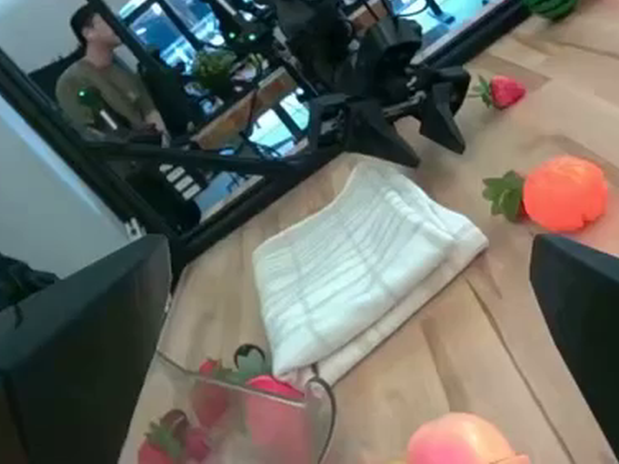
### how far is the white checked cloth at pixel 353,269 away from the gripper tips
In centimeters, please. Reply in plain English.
About 34.1 cm.

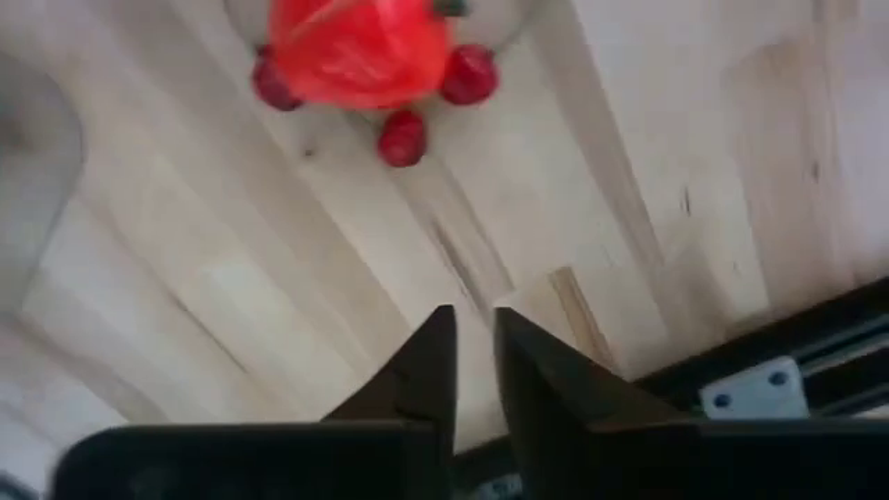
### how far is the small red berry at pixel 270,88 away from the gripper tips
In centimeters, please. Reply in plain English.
About 12.3 cm.

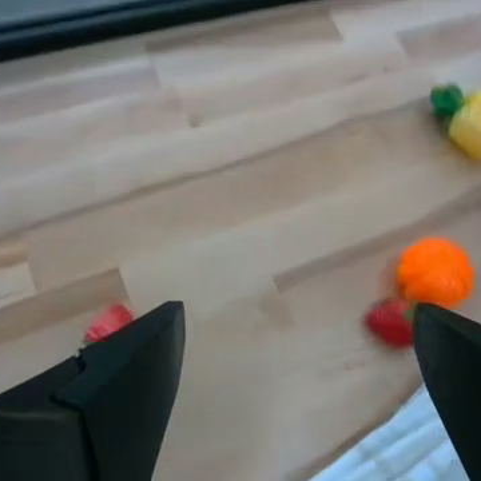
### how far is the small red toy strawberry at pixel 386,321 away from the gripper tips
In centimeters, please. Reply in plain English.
About 20.1 cm.

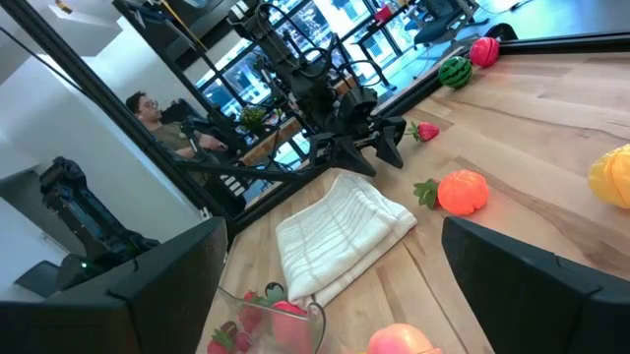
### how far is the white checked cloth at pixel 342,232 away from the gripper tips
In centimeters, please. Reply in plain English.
About 34.0 cm.

